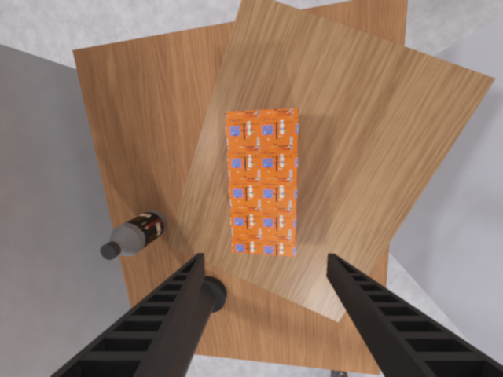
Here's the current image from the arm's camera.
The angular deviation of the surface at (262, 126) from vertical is 90 deg.
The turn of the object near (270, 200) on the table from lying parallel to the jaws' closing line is 88 deg.
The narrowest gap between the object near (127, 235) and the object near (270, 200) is 179 mm.
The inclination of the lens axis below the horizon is 74 deg.
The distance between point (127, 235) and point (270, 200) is 276 mm.
